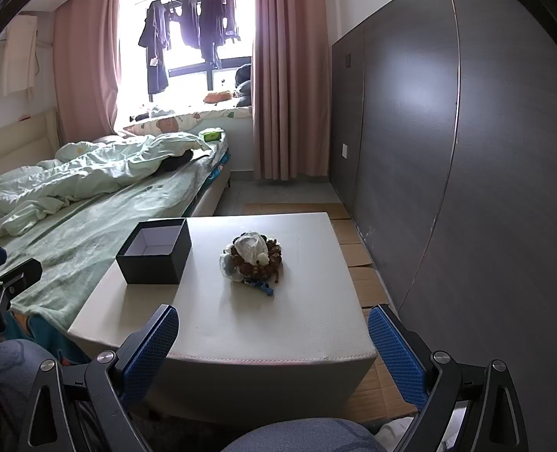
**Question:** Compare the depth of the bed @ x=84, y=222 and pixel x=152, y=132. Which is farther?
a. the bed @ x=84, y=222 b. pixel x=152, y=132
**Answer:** b

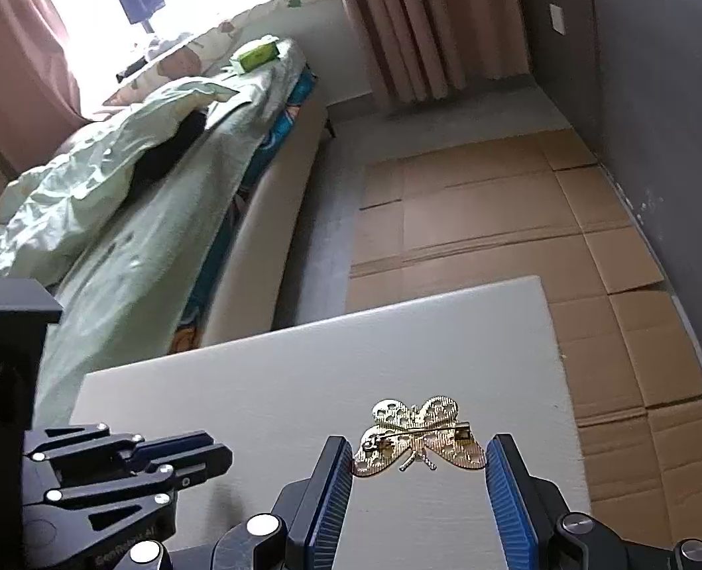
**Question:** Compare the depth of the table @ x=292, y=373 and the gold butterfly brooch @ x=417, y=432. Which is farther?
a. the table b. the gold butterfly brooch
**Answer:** a

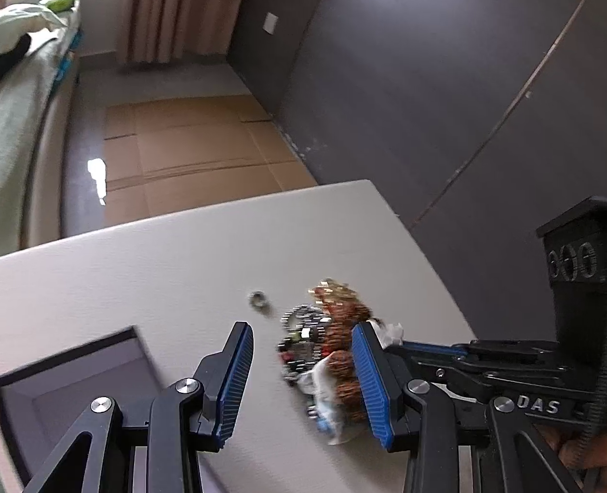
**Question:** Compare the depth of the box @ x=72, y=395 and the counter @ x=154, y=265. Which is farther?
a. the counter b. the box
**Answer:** a

